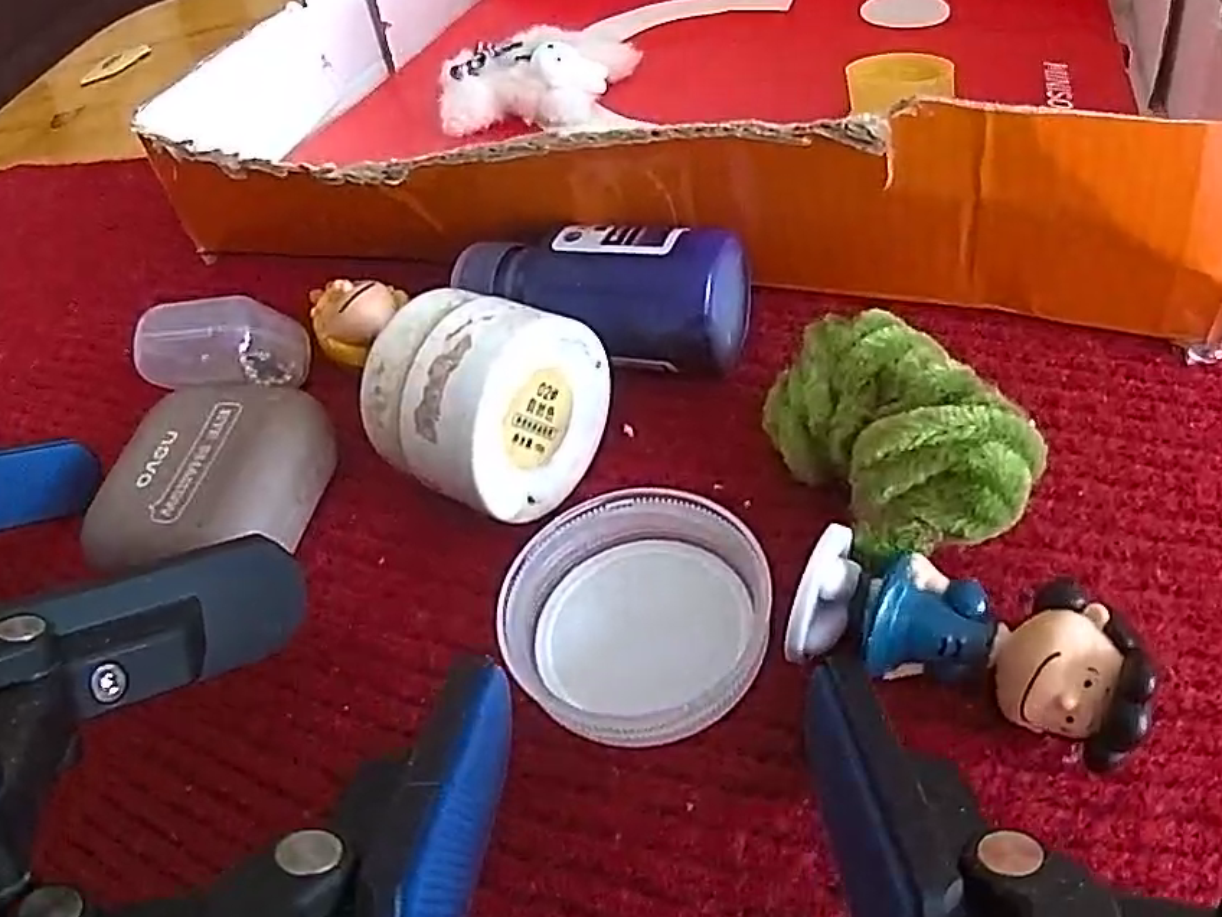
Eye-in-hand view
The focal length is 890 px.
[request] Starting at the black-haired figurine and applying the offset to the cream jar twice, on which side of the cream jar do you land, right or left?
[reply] left
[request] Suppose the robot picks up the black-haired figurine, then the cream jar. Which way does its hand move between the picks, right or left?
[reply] left
